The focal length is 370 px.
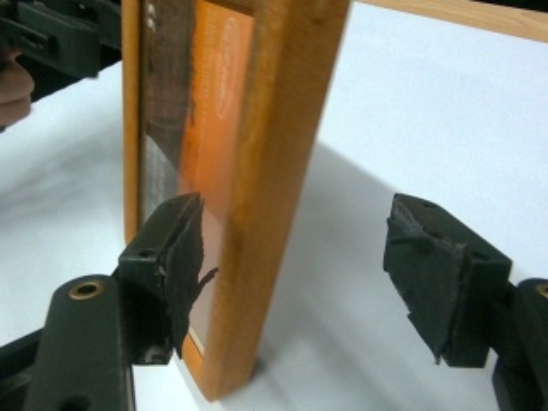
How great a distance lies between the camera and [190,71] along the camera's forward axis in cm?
13.7

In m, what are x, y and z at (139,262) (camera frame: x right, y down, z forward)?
(-0.024, 0.010, 0.065)

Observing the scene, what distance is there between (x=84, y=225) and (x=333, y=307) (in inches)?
7.79

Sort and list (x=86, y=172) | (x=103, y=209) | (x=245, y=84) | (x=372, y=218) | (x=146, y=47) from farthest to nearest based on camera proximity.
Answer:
(x=86, y=172) > (x=103, y=209) > (x=372, y=218) > (x=146, y=47) > (x=245, y=84)

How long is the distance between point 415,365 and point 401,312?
26 mm

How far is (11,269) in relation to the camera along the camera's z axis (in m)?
0.260

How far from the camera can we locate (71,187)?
0.315m

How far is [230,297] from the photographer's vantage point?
13.0 cm

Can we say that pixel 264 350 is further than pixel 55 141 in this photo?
No

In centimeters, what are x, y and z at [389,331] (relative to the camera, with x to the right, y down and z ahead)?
(5.5, 6.0, 18.0)

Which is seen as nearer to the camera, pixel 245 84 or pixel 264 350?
pixel 245 84

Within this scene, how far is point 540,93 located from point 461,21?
0.175m

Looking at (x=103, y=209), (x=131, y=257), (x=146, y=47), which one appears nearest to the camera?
(x=131, y=257)

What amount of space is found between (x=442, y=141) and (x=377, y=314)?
0.139 meters

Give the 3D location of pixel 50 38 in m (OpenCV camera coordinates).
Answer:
(-0.106, -0.079, 0.171)

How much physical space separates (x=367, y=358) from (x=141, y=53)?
0.571 feet

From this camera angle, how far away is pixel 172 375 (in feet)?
0.607

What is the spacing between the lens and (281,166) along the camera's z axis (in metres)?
0.108

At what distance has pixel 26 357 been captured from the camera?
60 millimetres

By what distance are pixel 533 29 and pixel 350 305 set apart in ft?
1.145

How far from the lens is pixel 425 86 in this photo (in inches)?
12.10

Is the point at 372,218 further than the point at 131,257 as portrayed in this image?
Yes

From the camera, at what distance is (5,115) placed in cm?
24.6
